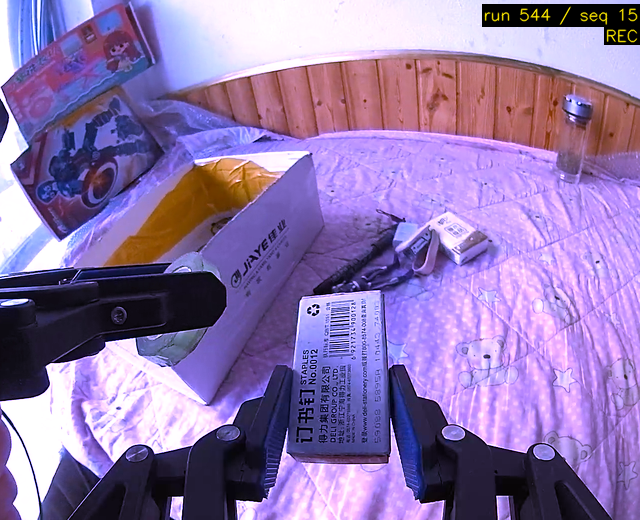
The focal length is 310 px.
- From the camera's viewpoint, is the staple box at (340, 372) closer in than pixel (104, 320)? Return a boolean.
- False
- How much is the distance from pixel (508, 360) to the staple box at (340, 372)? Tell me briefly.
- Straight line: 22.6cm.
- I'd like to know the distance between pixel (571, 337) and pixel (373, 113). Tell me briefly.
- That's roughly 66.4cm.
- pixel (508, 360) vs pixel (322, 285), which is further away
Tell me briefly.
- It's pixel (322, 285).
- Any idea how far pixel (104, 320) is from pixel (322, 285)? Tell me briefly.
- 29.5cm
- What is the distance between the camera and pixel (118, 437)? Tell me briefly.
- Close to 23.8cm.
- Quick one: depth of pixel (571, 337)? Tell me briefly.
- Approximately 24.1cm.
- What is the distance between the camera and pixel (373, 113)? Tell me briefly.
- The depth is 71.5cm.
